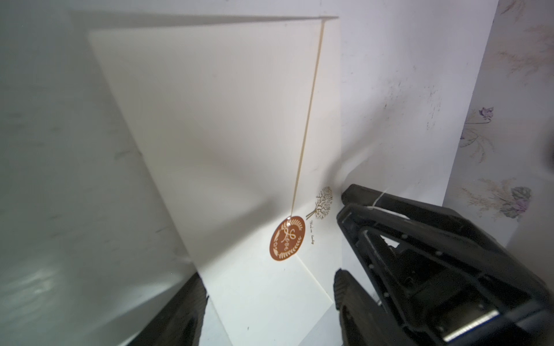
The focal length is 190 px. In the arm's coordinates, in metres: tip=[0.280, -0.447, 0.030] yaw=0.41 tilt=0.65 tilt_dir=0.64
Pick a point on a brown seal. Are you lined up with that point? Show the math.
Brown seal: at (287, 238)
Spot straight below the gripper: (253, 255)
Offset right in the picture ≈ 0.025 m
Offset up in the picture ≈ -0.001 m
Picture right, in the arm's axes = (cos(yaw), sin(yaw)) = (cos(0.41), sin(0.41)) = (0.917, 0.399)
Picture up, in the arm's axes = (-sin(yaw), cos(yaw)) = (-0.399, 0.917)
Move = offset right × picture right + offset up × picture up = 0.025 × (0.917, 0.399) + (-0.001) × (-0.399, 0.917) = (0.023, 0.009) m
Target = tip + move = (0.280, -0.447) + (0.023, 0.009) = (0.303, -0.438) m
Length of the move = √(0.023² + 0.009²) = 0.025 m
Lined up (within 0.02 m)? 0.025 ≥ 0.02, so no
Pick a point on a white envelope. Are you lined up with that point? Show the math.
White envelope: at (210, 88)
Spot straight below the gripper: (253, 255)
Offset right in the picture ≈ -0.017 m
Offset up in the picture ≈ 0.082 m
Picture right, in the arm's axes = (cos(yaw), sin(yaw)) = (cos(0.41), sin(0.41)) = (0.917, 0.399)
Picture up, in the arm's axes = (-sin(yaw), cos(yaw)) = (-0.399, 0.917)
Move = offset right × picture right + offset up × picture up = -0.017 × (0.917, 0.399) + 0.082 × (-0.399, 0.917) = (-0.048, 0.068) m
Target = tip + move = (0.280, -0.447) + (-0.048, 0.068) = (0.232, -0.379) m
Length of the move = √((-0.048)² + 0.068²) = 0.083 m
Lined up (within 0.02 m)? 0.083 ≥ 0.02, so no
